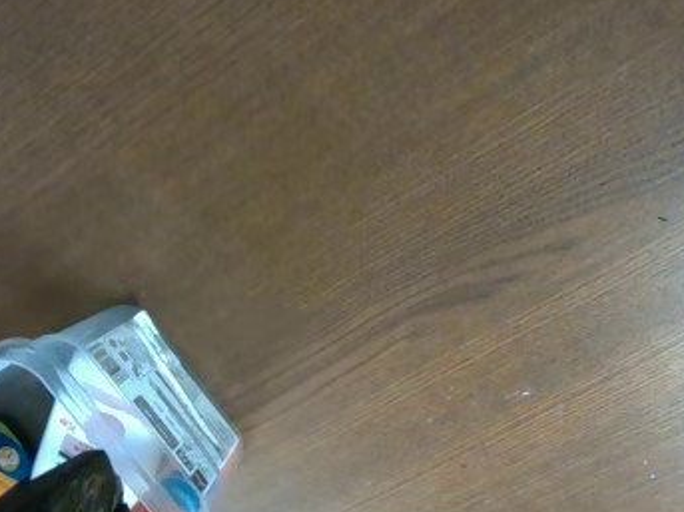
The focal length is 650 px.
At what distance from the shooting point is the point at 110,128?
0.361 m

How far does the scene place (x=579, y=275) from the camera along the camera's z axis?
327 millimetres

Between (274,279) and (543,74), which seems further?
(274,279)

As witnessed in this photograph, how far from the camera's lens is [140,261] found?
0.375 metres

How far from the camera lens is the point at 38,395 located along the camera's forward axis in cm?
40.2

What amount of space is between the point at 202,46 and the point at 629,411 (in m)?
0.298

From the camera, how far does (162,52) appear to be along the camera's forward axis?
0.346 m

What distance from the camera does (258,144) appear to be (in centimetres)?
34.6

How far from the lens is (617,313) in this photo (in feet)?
1.075

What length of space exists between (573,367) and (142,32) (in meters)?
0.286

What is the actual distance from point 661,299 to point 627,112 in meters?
0.100

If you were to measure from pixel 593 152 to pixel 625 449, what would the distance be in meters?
0.167

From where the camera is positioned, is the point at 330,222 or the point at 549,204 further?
the point at 330,222

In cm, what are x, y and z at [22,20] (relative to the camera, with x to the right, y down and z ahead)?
(-16.3, -12.2, 35.7)

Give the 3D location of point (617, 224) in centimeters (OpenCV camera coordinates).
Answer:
(14.1, -1.6, 31.7)

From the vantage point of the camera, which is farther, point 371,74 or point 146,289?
point 146,289

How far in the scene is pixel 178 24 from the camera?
340mm

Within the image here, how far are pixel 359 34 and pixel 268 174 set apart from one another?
8.6cm

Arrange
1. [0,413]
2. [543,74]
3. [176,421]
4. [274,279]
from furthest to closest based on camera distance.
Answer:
1. [0,413]
2. [274,279]
3. [176,421]
4. [543,74]

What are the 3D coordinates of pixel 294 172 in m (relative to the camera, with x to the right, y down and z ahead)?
(-0.024, -0.044, 0.346)

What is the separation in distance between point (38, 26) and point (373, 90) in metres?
0.178

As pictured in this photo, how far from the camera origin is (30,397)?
1.322ft

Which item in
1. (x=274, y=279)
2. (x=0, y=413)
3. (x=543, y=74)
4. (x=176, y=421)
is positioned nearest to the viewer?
(x=543, y=74)
